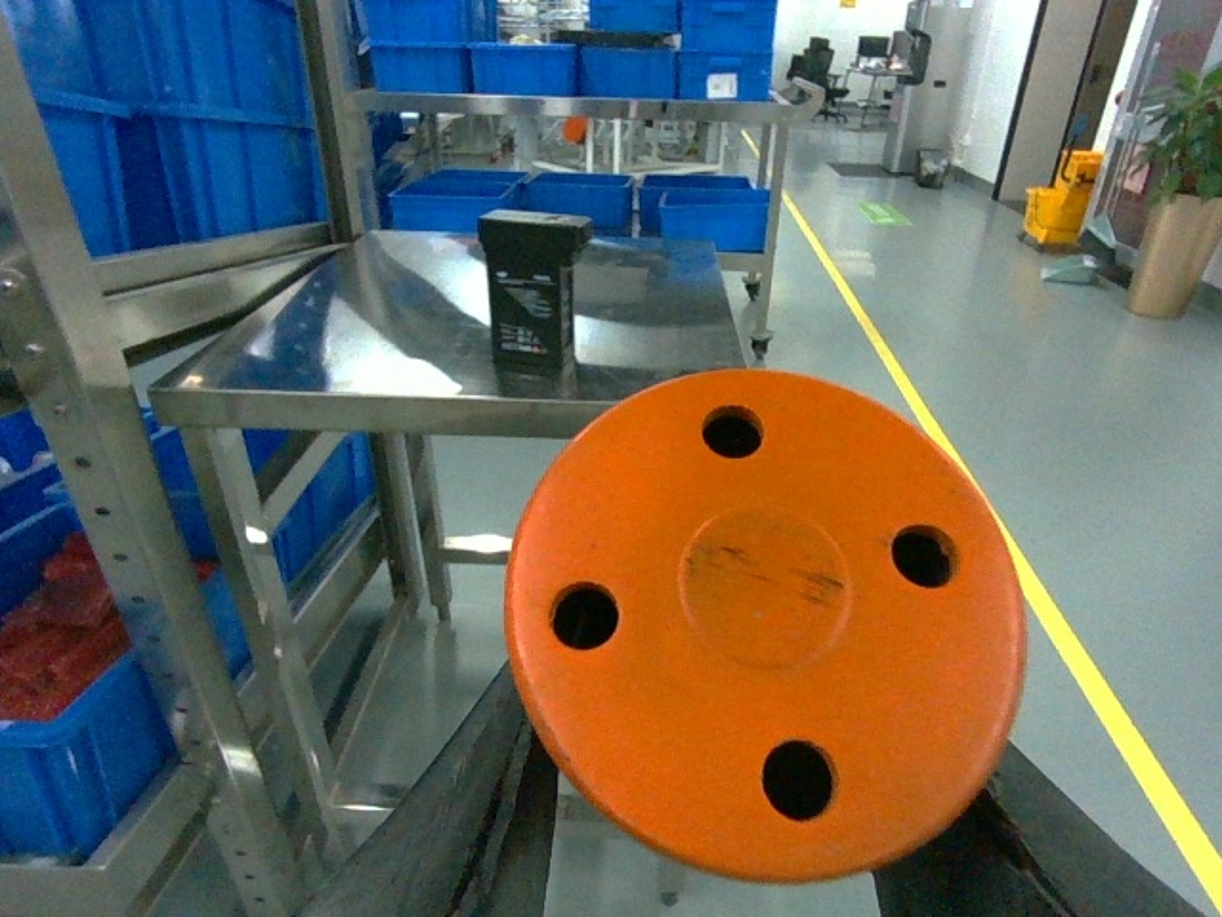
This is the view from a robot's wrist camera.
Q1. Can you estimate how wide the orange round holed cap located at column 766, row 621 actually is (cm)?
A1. about 4.4 cm

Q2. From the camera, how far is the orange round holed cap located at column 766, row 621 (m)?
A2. about 0.065 m

